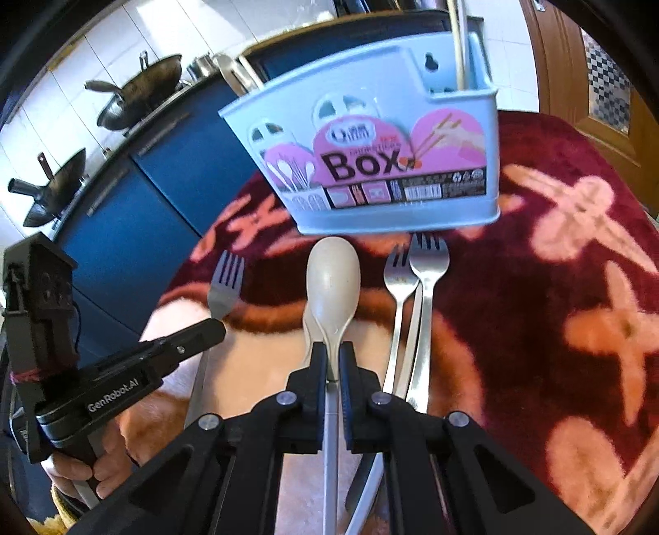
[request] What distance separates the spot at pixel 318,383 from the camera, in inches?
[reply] Maybe 3.5 inches.
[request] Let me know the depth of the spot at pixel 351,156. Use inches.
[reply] I'd estimate 6.0 inches.
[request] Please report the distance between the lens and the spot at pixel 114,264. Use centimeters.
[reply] The depth is 48.4 centimeters.
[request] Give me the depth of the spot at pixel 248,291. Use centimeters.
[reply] 21.3 centimeters, roughly.
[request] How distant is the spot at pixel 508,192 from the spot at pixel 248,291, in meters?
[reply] roughly 0.248 meters
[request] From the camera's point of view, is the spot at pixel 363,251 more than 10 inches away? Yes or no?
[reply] no
